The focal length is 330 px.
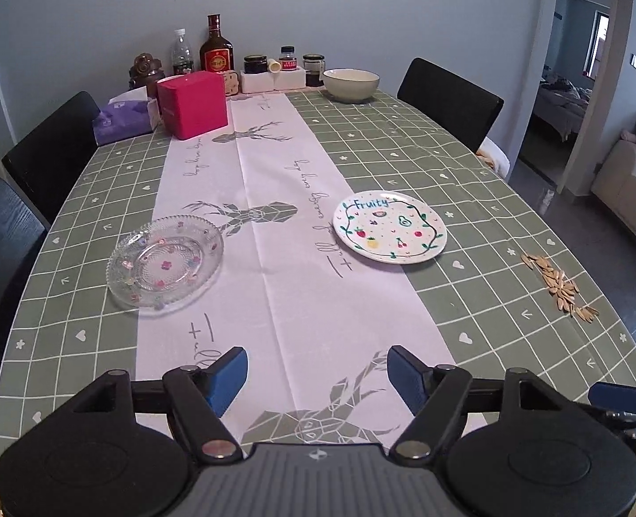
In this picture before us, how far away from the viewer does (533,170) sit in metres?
2.276

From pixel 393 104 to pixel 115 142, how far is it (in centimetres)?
71.5

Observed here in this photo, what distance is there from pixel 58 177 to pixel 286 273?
544mm

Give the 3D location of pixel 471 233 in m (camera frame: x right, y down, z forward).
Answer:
(0.216, -0.037, 0.430)

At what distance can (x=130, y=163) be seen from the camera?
21.99 inches

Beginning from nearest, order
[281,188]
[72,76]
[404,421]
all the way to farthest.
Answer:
1. [404,421]
2. [281,188]
3. [72,76]

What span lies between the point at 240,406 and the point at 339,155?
455 millimetres

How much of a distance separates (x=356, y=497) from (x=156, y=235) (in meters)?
0.422

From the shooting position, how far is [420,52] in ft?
3.195

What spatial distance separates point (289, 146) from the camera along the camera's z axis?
593mm

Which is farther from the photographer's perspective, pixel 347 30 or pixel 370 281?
pixel 347 30

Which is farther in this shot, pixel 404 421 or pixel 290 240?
pixel 290 240

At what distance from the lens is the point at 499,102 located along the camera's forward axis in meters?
0.557

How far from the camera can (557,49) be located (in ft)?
11.445

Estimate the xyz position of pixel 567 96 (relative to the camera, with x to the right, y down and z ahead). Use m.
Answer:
(2.789, -1.864, 2.588)

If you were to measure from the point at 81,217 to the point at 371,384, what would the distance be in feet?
1.623

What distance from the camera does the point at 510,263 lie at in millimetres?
389

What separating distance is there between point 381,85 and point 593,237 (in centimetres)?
180.7

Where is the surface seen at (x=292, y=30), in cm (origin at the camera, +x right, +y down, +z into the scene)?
(-7.7, -69.9, 83.5)

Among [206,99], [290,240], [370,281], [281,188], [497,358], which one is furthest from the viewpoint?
[206,99]

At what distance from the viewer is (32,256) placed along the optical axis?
1.260 feet

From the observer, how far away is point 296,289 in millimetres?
346

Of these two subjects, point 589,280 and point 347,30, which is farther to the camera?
point 347,30
